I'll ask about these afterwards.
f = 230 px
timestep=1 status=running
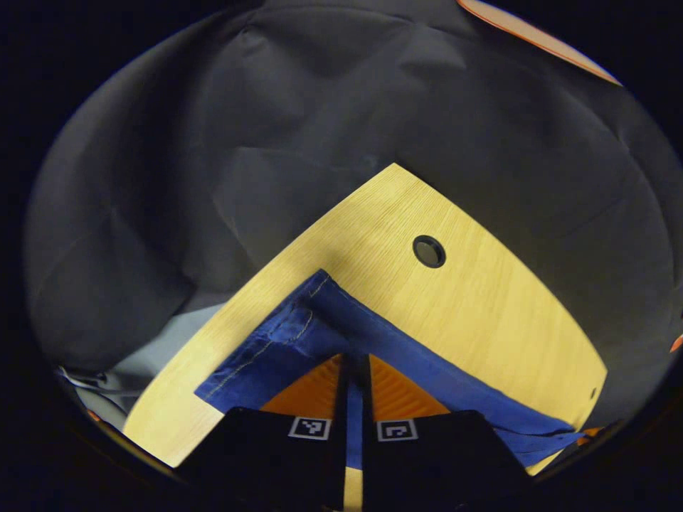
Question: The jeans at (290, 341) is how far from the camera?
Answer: 0.217 m

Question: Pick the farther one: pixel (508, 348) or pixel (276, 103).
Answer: pixel (276, 103)

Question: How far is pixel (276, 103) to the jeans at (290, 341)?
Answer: 0.481 m

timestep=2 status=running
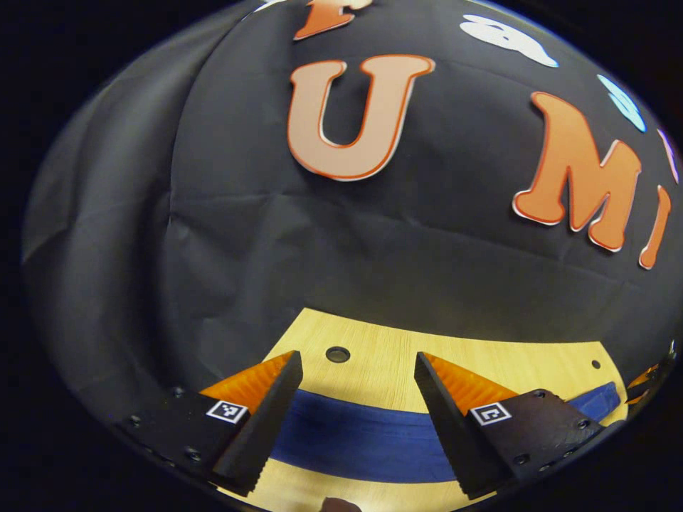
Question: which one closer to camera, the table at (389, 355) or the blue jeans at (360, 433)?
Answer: the blue jeans

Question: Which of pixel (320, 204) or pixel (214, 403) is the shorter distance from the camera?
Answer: pixel (214, 403)

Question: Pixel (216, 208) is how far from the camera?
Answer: 0.511 m

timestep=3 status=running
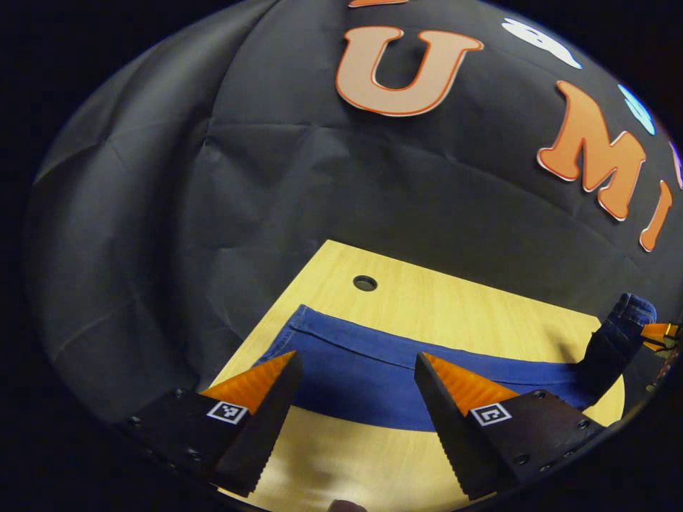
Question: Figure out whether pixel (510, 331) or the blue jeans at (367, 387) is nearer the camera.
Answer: the blue jeans at (367, 387)

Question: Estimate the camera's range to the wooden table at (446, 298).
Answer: 0.517 m

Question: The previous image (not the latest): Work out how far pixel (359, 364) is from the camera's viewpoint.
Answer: 0.464 m

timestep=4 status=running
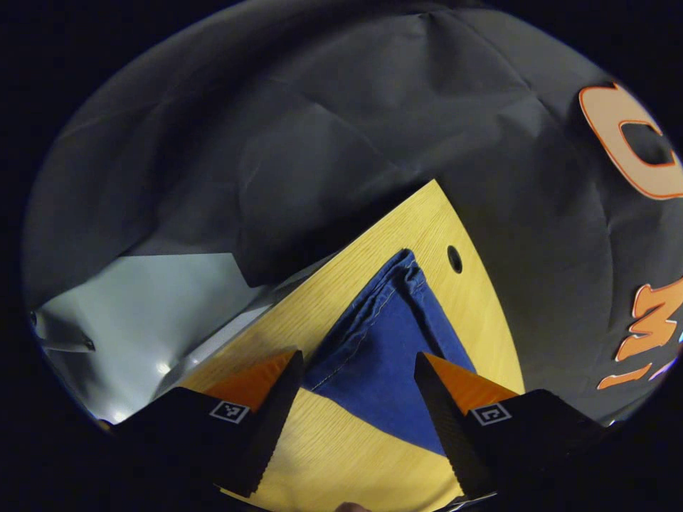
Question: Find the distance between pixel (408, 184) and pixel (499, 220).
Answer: 0.232 m

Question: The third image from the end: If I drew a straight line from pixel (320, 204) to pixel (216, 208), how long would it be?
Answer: 0.282 m

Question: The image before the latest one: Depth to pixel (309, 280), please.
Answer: 0.501 m

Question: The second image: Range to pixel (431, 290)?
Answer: 0.484 m

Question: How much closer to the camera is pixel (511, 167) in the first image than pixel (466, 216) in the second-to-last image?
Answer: 0.208 m

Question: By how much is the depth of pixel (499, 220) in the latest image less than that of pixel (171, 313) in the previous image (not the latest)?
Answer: 0.185 m

